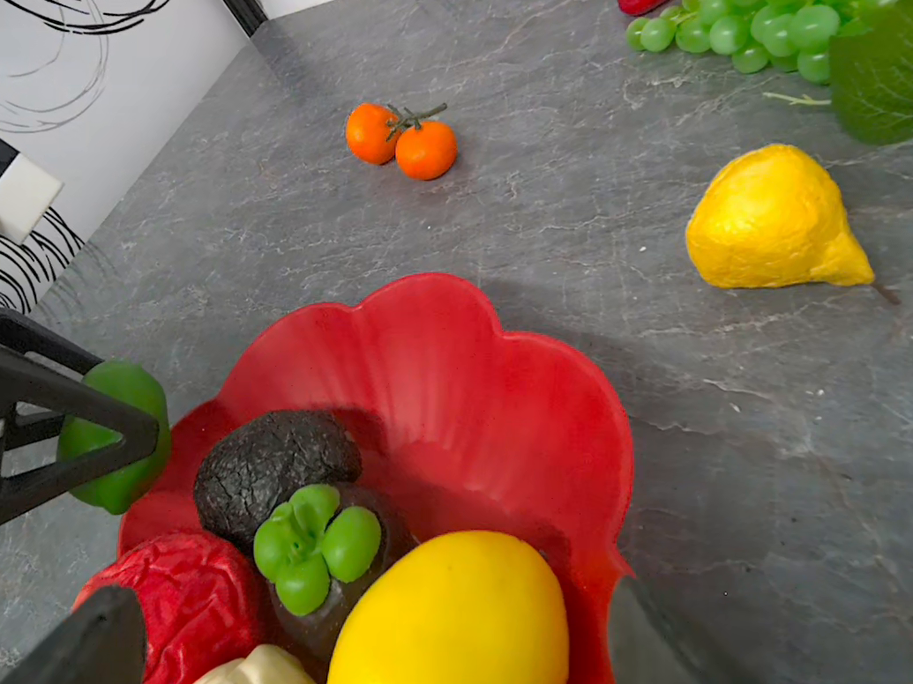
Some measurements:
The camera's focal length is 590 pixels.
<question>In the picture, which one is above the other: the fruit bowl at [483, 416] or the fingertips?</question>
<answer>In the picture, the fruit bowl at [483, 416] is above the fingertips.</answer>
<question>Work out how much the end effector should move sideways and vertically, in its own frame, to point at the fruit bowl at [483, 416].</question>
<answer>The gripper should go 5.2 centimeters to the right and 8.5 centimeters down.</answer>
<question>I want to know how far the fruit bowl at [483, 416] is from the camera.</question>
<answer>Somewhere near 26.3 centimeters.</answer>
